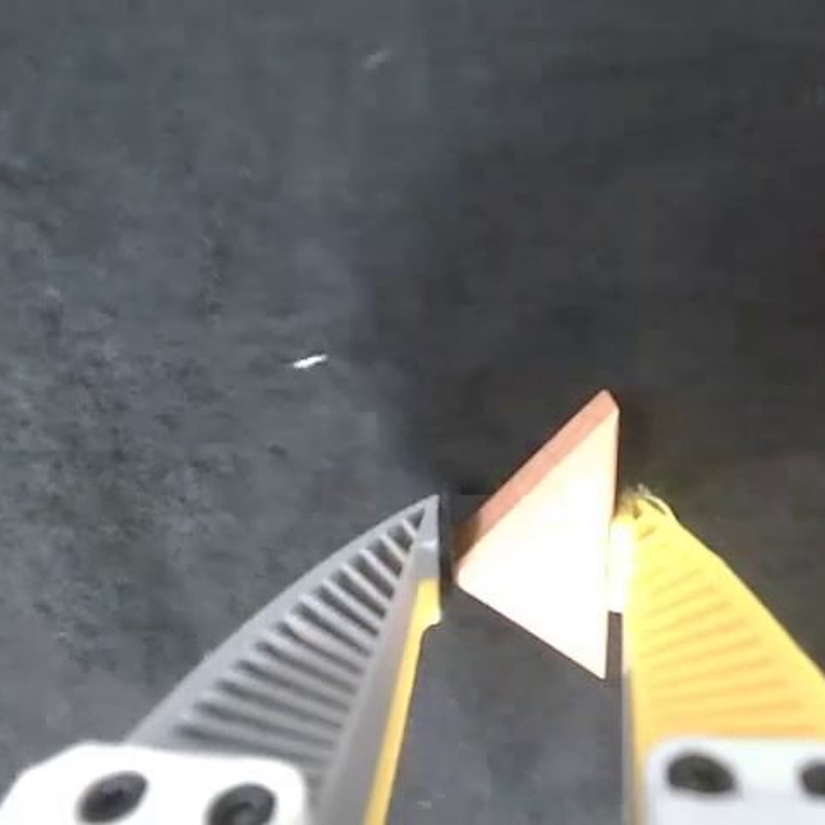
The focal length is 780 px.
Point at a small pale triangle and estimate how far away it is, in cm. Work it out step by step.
Pixel: (557, 535)
Edge pixels: (470, 527), (609, 535)
Apparent size = √((609 − 470)² + (535 − 527)²) = 139 px
True size ≈ 2.0 cm
Depth = focal length × true size / apparent size = 780 × 2.0 / 139 = 11.2 cm
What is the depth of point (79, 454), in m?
0.110
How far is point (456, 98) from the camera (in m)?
0.089
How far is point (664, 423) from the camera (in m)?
0.113
